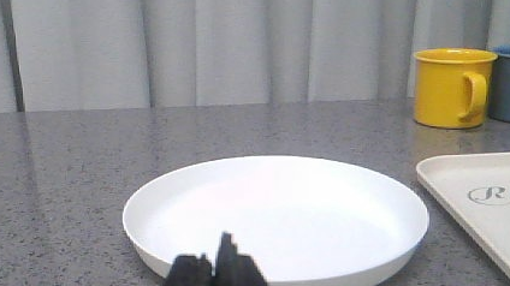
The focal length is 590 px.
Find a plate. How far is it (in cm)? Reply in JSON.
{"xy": [276, 221], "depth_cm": 39.4}
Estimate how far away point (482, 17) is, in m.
0.698
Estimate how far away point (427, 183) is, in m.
0.418
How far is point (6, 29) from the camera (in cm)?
70.4
